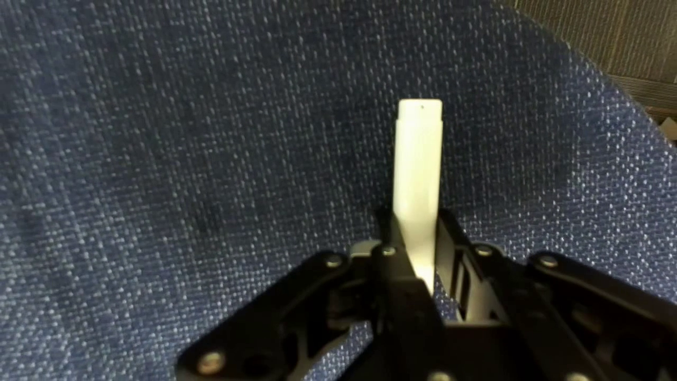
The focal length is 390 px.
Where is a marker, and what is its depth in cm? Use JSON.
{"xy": [417, 169], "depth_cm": 15.0}
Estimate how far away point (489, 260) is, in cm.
12.3
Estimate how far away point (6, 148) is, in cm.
14.7
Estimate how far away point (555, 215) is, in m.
0.171
